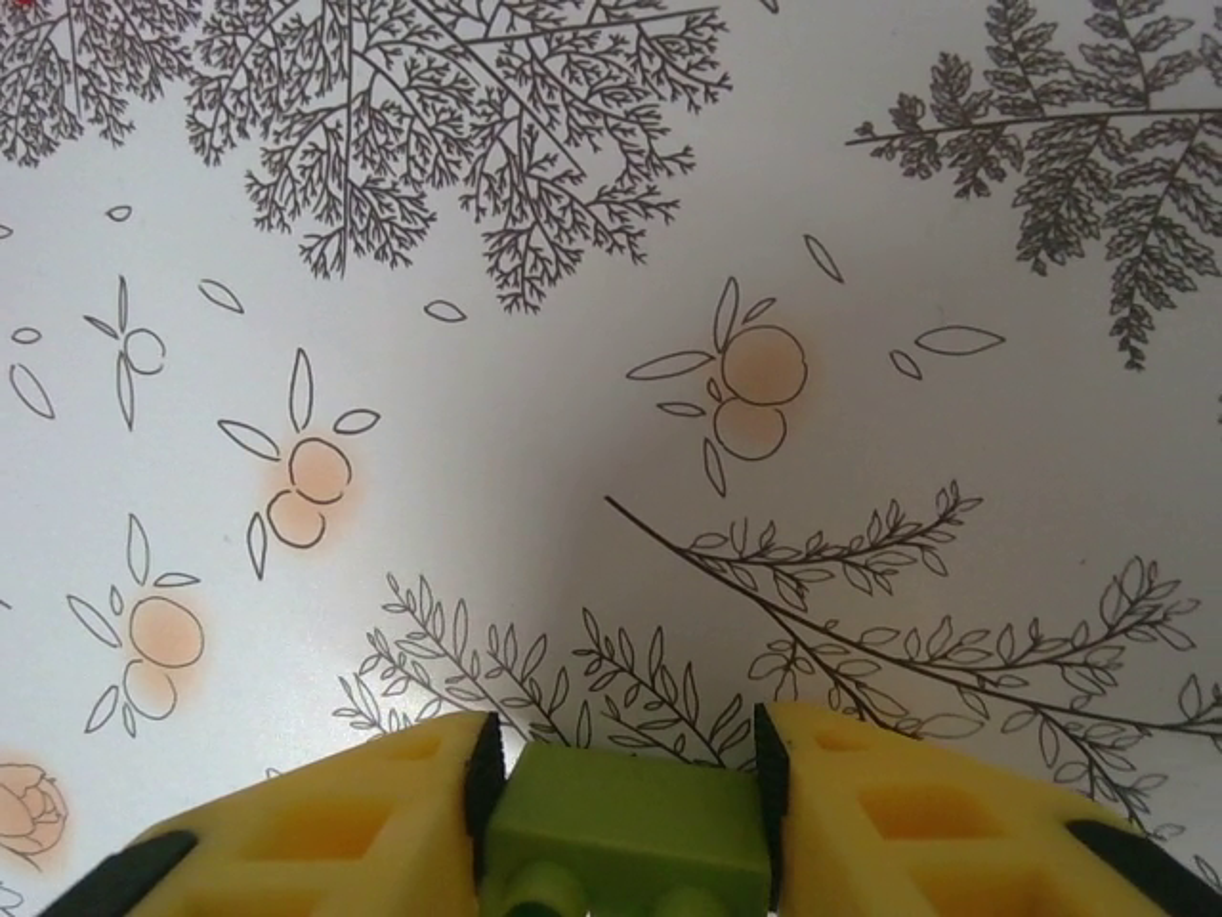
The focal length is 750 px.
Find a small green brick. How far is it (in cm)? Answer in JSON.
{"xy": [621, 831], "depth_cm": 8.0}
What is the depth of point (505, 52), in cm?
9.1
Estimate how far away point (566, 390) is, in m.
0.095
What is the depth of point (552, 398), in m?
0.095
